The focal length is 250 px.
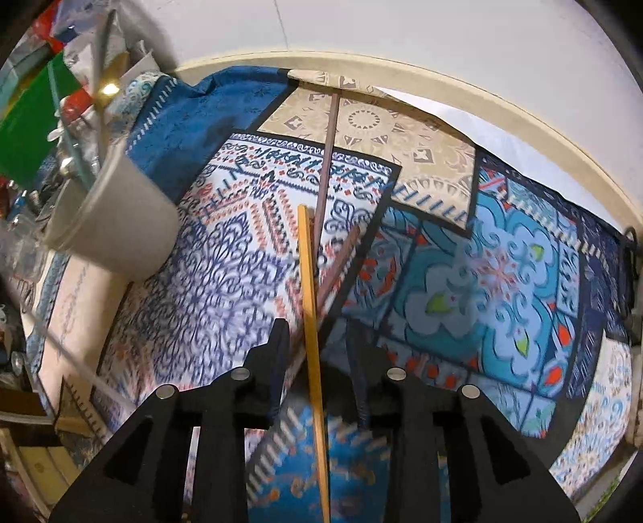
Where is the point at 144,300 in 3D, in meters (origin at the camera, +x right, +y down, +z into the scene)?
(-0.145, 0.029, 0.175)

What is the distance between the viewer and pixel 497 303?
134 mm

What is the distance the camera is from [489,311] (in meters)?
0.133

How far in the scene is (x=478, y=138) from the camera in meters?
0.168

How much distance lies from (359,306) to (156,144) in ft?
1.047

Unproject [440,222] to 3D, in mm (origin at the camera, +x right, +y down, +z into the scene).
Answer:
(90, -31, 159)

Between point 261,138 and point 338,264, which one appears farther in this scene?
point 261,138

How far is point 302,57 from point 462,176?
0.694 ft

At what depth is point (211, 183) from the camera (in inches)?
8.04

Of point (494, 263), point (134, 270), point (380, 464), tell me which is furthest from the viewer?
point (134, 270)

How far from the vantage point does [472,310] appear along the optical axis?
135 mm

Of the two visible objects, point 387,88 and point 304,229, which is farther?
point 387,88

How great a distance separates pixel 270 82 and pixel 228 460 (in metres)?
0.346

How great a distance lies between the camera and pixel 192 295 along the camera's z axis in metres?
0.169

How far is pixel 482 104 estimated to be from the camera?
15.7 cm

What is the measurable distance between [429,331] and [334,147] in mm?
163

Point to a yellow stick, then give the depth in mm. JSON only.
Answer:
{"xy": [311, 322], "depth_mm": 147}

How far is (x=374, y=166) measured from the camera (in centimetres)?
18.3
